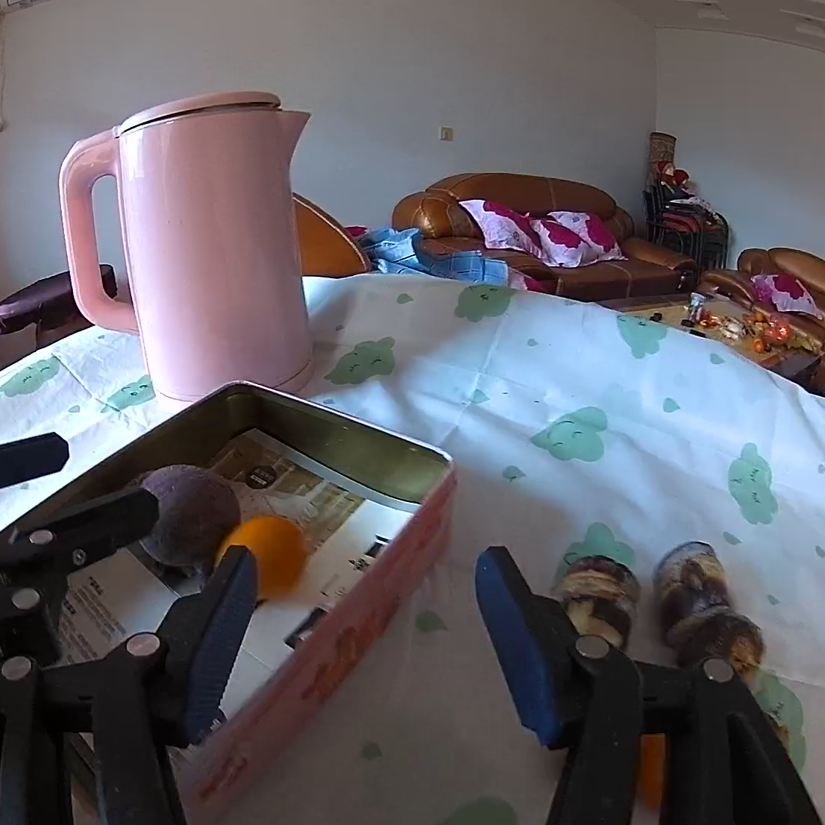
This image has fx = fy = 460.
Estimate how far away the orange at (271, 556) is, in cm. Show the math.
True span ≈ 3.6 cm
Opposite edges: (241, 524), (298, 584)
Span in pixels = √((298 − 241)² + (584 − 524)²) = 83 px
Depth = focal length × true span ÷ span in pixels = 460 × 3.6 ÷ 83 = 20.0 cm
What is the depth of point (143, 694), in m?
0.06
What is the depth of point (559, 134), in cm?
266.0
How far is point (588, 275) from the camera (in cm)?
216.1
